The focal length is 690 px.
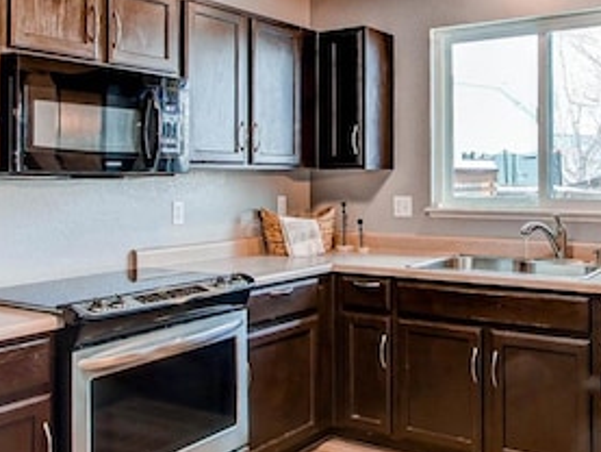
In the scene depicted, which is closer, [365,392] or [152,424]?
[152,424]

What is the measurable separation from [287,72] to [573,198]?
164cm

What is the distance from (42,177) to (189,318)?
0.79 meters

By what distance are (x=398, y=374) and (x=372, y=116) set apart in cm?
138

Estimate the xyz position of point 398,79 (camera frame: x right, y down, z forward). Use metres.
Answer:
(0.57, -0.84, 3.83)

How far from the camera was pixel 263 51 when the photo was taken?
3.51 m

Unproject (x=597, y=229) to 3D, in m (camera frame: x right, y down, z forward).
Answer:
(1.45, 0.02, 3.18)

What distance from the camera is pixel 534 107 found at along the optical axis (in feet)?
11.2

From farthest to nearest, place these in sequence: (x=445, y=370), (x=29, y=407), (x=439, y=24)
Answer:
(x=439, y=24), (x=445, y=370), (x=29, y=407)

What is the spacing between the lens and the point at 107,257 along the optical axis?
3202 mm

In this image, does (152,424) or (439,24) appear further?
(439,24)

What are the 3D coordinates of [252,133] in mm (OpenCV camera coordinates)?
(-224, -469, 3468)

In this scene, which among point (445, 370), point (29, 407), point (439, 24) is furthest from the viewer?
point (439, 24)

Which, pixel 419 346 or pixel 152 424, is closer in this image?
pixel 152 424

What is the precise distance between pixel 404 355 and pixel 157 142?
1456 millimetres

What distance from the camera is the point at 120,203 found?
3246mm

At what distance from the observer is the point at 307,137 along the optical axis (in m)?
3.81

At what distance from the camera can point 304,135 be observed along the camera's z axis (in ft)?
12.5

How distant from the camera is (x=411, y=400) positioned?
10.5 ft

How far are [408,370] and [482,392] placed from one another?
371 millimetres

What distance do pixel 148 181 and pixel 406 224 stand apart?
55.6 inches

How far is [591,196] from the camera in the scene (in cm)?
325

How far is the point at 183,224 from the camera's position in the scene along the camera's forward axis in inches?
139
